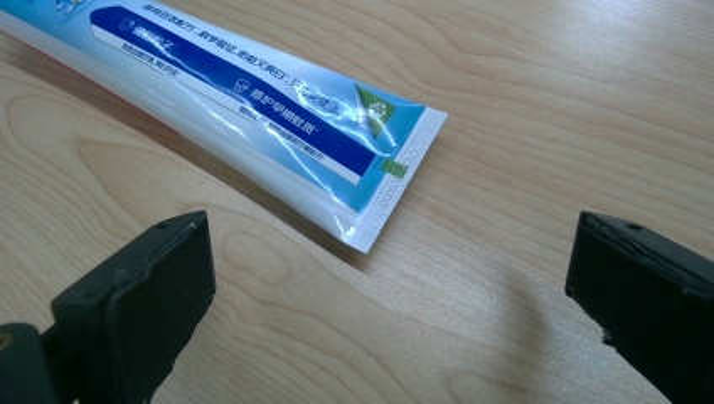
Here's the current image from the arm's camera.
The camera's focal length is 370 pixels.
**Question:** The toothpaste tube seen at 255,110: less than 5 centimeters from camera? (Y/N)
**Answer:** N

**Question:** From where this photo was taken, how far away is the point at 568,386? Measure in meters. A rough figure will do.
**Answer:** About 0.10 meters.

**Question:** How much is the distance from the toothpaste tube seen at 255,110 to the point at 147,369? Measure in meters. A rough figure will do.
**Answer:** That's roughly 0.08 meters.

